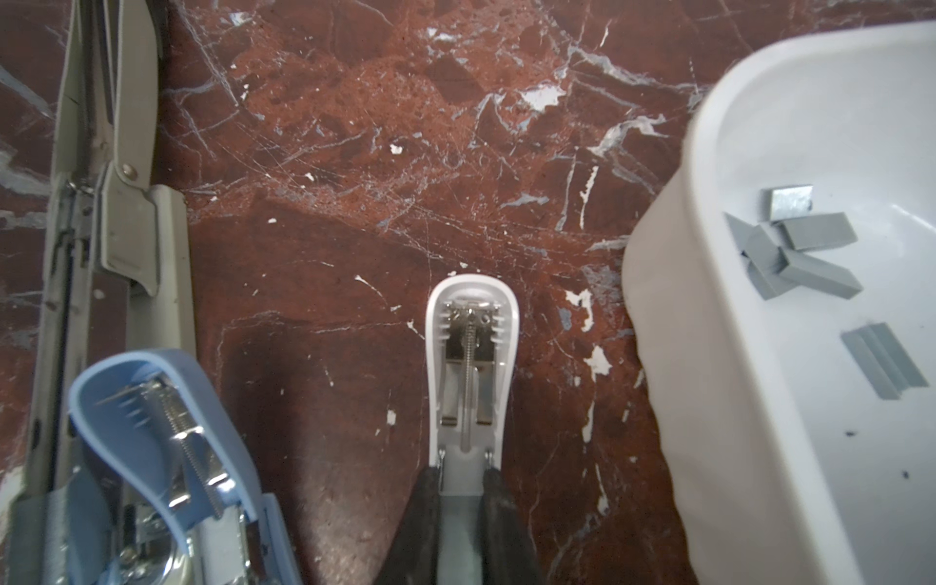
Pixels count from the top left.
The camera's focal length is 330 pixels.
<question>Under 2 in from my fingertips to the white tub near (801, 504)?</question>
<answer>No.</answer>
